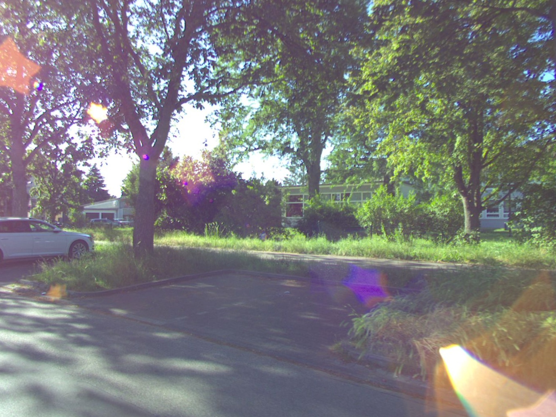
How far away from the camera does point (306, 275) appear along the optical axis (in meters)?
9.93

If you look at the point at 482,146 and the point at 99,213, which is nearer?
the point at 482,146

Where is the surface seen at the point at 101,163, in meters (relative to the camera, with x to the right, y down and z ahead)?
(-5.66, -1.41, 13.02)

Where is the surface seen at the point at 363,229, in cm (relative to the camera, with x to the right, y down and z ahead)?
(358, 89, 1890)

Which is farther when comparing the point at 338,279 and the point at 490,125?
the point at 490,125

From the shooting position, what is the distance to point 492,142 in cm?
1427

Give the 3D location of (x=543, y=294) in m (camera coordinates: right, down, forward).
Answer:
(3.30, 1.05, 5.83)

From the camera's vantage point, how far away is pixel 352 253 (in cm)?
1518

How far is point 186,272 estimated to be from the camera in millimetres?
10080

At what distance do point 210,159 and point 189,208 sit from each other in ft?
9.27

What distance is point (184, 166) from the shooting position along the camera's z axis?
75.7ft

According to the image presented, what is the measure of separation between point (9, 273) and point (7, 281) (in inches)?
72.7

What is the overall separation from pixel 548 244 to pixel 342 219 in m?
7.28

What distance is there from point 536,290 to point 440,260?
8.36 meters

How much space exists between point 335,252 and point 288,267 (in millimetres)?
4698

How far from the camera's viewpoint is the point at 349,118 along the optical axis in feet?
34.4

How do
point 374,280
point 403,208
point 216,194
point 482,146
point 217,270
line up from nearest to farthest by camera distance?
point 374,280
point 217,270
point 482,146
point 403,208
point 216,194

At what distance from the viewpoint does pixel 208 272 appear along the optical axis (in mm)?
10471

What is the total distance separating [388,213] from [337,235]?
8.63 feet

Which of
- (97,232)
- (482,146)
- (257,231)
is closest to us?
(482,146)

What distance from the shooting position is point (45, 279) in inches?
361

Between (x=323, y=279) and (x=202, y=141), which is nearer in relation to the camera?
(x=323, y=279)

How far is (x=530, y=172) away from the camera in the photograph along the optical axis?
14.7 meters
